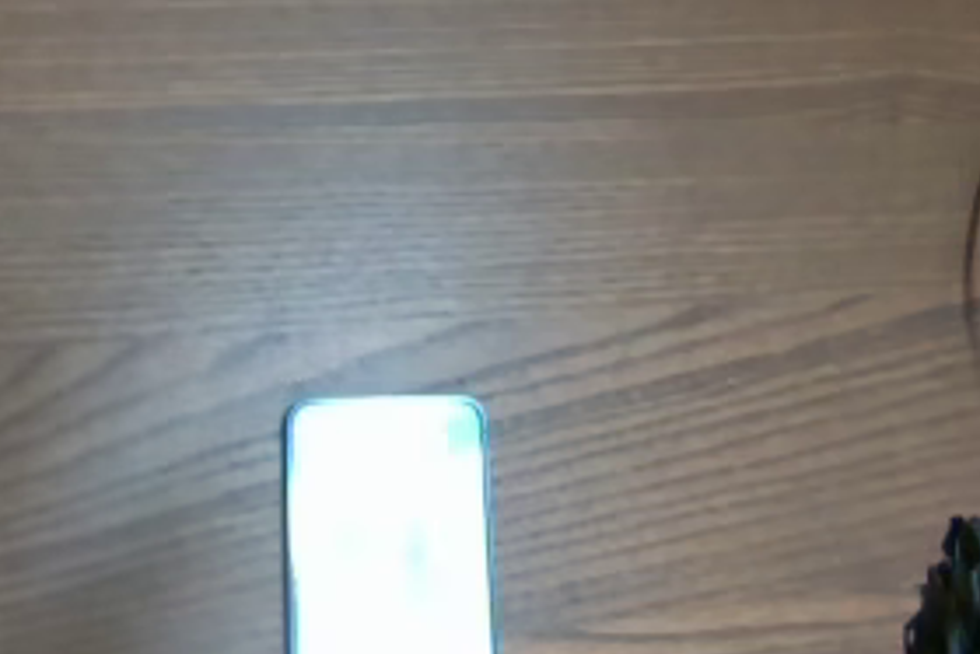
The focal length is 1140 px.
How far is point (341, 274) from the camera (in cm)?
44.7
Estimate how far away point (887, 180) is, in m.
0.516
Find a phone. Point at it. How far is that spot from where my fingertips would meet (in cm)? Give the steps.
Where the fingertips would meet: pixel (383, 600), depth ≈ 9.5 cm
Phone: pixel (386, 487), depth ≈ 42.2 cm
Forward = object depth − fingertip depth = 42.2 − 9.5 = 32.7 cm
Right of the fingertips ≈ -0.2 cm
Down from the fingertips ≈ 7.4 cm
Total distance = √(forward² + right² + down²) = √(32.7² + (-0.2)² + 7.4²) = 33.5 cm
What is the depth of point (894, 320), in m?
0.498
